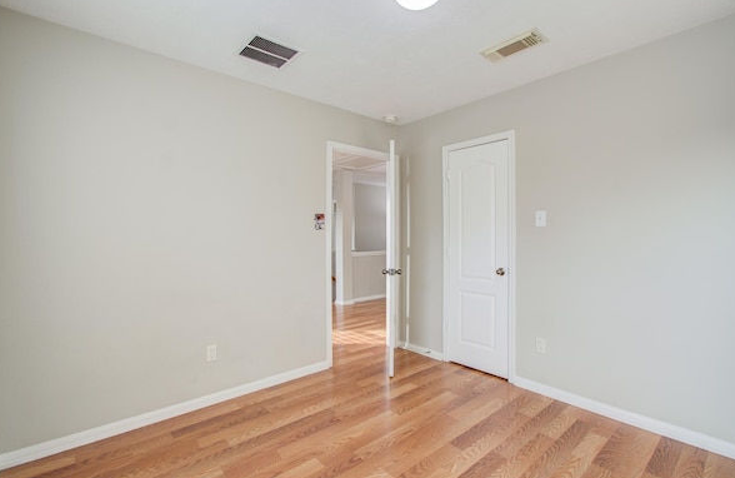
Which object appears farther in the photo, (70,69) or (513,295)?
(513,295)

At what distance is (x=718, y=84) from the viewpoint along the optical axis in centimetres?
209

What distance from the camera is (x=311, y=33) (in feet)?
7.33

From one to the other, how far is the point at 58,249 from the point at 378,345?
3081 mm

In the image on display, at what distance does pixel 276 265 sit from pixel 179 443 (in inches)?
56.0

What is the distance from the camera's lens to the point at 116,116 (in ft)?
7.65

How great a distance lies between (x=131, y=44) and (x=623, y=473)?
3992 mm

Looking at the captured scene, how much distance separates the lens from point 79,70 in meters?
2.21

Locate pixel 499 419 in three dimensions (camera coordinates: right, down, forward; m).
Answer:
(0.94, 1.28, 2.49)

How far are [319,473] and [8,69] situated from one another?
2.87 m

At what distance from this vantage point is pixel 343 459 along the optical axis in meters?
2.05

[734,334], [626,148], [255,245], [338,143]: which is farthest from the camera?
[338,143]

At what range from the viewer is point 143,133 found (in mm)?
2430

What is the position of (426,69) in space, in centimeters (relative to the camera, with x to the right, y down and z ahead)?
(46, -131, 270)

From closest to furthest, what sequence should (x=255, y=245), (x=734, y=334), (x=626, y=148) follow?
(x=734, y=334), (x=626, y=148), (x=255, y=245)

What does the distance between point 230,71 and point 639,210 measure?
10.4ft

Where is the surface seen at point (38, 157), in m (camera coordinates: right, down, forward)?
(-1.94, -0.48, 2.08)

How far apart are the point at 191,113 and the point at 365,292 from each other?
16.4 feet

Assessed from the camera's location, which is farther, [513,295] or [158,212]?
[513,295]

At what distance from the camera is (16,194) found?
2.02 m

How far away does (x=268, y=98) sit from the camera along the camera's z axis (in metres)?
3.03

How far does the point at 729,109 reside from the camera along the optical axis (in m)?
2.05
